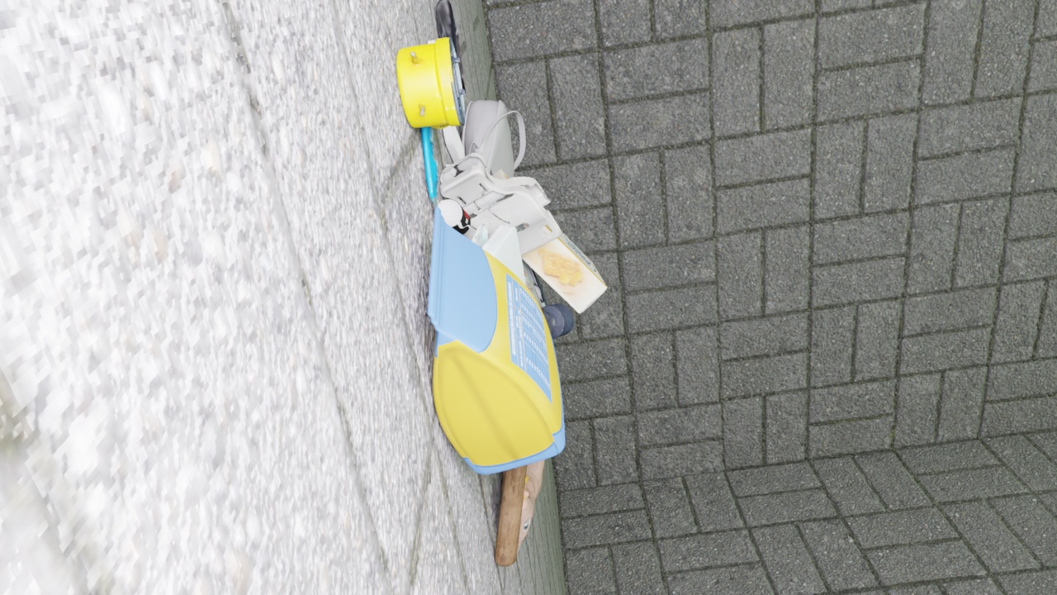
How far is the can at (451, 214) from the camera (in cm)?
84.6
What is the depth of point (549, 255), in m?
1.04
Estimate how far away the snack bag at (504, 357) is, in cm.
69.8
